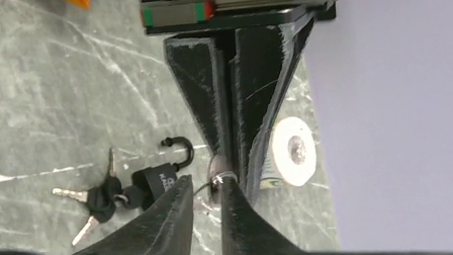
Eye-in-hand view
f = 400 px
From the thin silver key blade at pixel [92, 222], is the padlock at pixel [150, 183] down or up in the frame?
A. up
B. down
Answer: A
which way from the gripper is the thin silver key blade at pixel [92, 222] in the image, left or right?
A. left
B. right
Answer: A
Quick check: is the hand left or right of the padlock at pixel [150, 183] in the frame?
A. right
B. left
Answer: A
